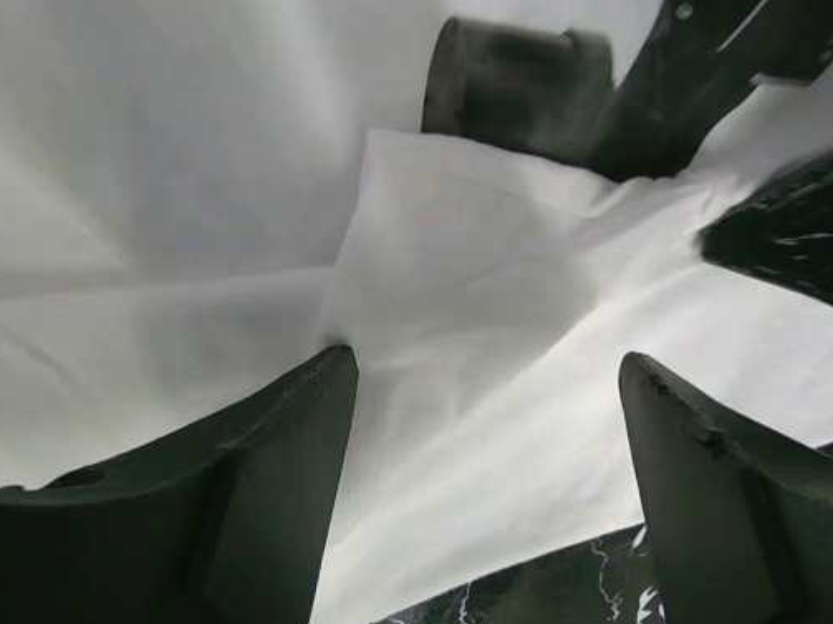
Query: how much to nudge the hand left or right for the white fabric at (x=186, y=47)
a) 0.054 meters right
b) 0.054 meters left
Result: b)
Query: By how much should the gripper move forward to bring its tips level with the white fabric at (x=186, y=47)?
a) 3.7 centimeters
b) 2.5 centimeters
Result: b)
